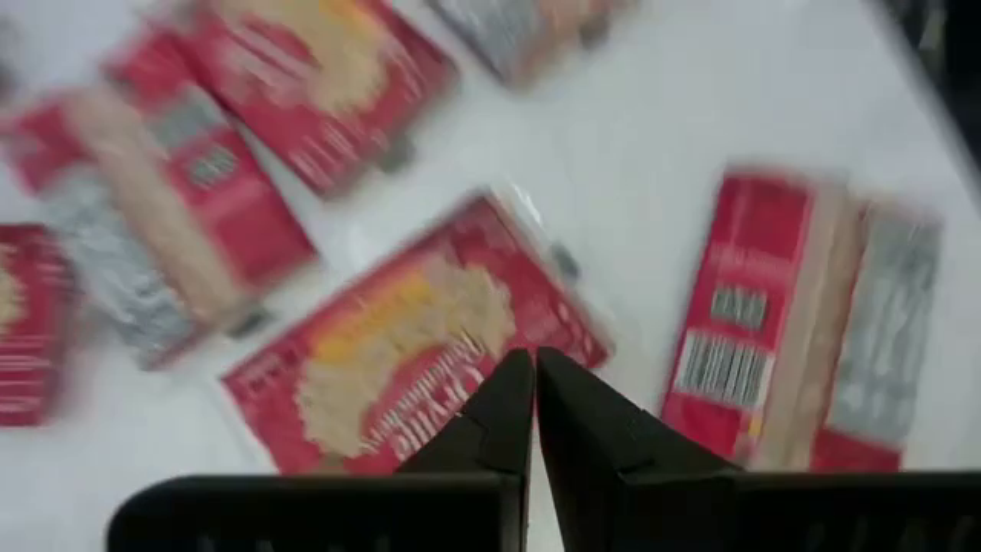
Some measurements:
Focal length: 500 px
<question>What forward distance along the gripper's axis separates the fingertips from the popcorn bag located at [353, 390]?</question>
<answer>~11 cm</answer>
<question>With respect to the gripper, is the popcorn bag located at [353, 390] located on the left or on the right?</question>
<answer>left</answer>
